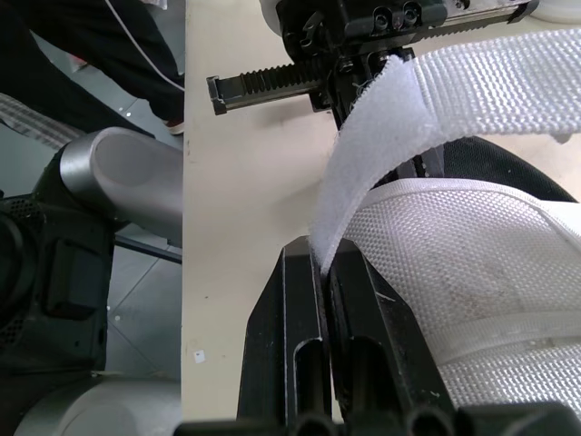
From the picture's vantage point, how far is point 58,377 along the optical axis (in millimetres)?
254

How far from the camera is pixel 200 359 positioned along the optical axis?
0.16 meters

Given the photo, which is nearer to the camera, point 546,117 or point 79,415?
point 546,117

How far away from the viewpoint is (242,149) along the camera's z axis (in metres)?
0.19

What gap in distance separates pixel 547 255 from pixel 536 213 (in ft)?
0.04

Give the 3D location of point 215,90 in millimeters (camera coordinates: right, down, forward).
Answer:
(-27, -47, 129)

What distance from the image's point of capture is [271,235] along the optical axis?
0.552 feet

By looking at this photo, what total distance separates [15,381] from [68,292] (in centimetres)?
6.2

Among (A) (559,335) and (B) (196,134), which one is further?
(B) (196,134)

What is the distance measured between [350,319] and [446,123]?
0.126 feet

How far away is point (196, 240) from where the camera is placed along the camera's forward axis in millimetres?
176

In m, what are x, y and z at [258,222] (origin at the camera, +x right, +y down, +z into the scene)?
(-0.016, 0.002, 0.173)

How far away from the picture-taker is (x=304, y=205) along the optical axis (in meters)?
0.17

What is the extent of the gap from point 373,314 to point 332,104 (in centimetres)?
8.8

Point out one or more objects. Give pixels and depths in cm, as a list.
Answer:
- white hook-and-loop strap (381, 117): 6.6 cm

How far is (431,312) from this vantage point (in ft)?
0.29

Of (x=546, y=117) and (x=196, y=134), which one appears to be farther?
(x=196, y=134)

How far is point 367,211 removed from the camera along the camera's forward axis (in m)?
0.10
